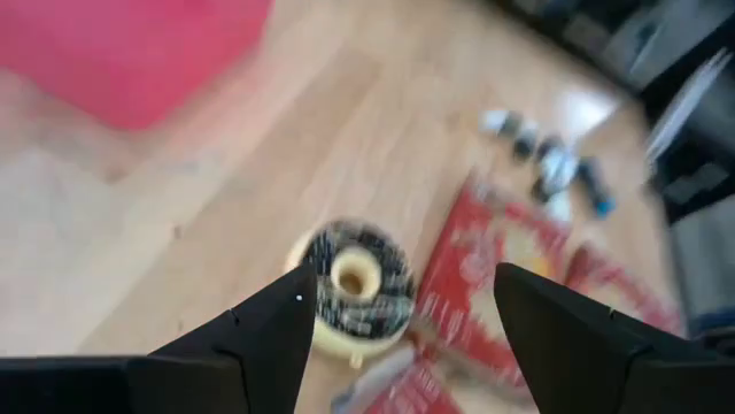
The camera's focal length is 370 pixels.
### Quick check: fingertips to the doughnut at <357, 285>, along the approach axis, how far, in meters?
0.098m

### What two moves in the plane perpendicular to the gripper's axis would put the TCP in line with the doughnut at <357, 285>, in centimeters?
left 1.8cm; down 6.2cm

